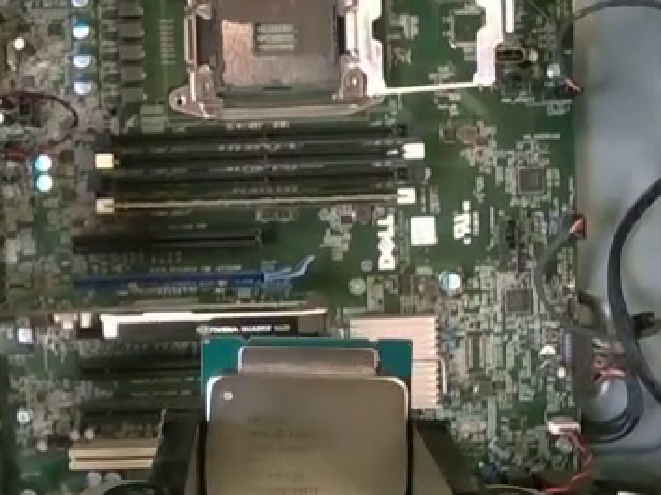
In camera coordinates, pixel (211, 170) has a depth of 35 centimetres.
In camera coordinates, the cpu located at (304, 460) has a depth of 16 centimetres.
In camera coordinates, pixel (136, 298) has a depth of 35 centimetres.
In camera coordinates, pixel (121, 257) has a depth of 35 centimetres.
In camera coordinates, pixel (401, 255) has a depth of 36 centimetres.
